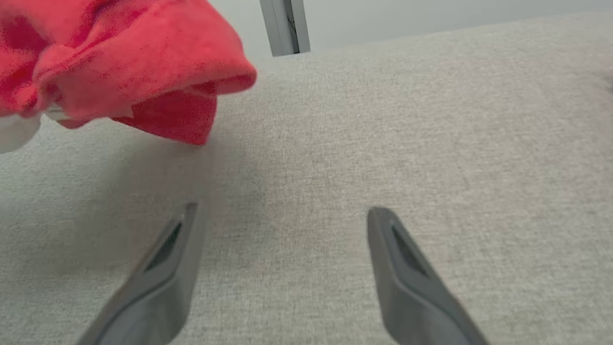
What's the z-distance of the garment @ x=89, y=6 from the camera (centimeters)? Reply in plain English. The garment @ x=89, y=6 sits 10.9 cm from the camera.
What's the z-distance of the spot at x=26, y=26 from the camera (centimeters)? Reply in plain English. The spot at x=26, y=26 sits 11.1 cm from the camera.
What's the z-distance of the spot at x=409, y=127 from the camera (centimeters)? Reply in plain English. The spot at x=409, y=127 sits 23.9 cm from the camera.
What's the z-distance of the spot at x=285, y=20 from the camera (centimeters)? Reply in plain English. The spot at x=285, y=20 sits 65.3 cm from the camera.
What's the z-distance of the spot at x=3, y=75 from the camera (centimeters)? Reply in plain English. The spot at x=3, y=75 sits 11.3 cm from the camera.
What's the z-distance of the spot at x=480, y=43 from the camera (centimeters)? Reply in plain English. The spot at x=480, y=43 sits 32.6 cm from the camera.
